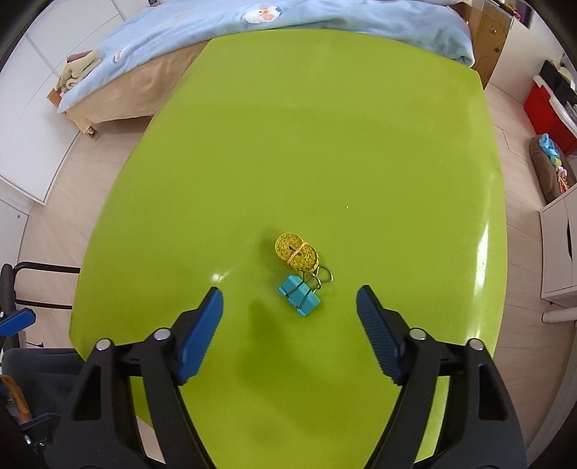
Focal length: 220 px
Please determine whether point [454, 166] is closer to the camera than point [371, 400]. no
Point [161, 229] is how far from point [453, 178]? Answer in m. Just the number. 0.265
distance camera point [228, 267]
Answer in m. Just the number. 0.155
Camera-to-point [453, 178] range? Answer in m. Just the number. 0.153
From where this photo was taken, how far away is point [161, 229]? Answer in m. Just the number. 0.174
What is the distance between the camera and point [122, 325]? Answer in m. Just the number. 0.152
